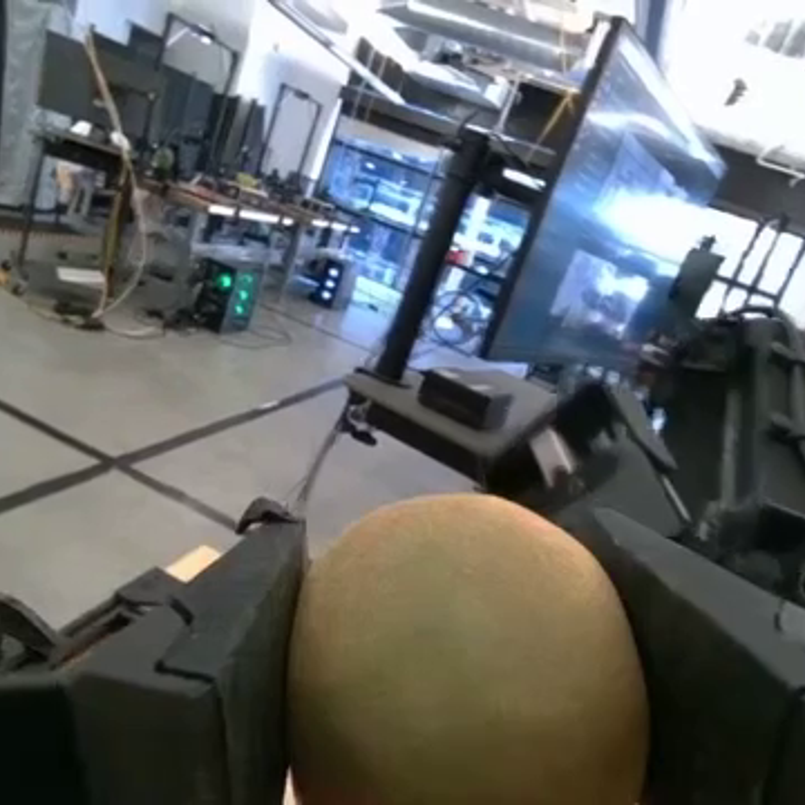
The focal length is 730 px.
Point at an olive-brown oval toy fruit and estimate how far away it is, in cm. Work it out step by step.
Pixel: (470, 689)
Opposite edges: (291, 649), (633, 649)
Size in pixels = 633 - 291 = 342 px
True size ≈ 4.1 cm
Distance from the camera = focal length × true size / size in pixels = 730 × 4.1 / 342 = 8.8 cm
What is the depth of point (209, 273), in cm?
495.0
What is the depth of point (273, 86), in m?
5.75
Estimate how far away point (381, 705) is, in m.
0.08
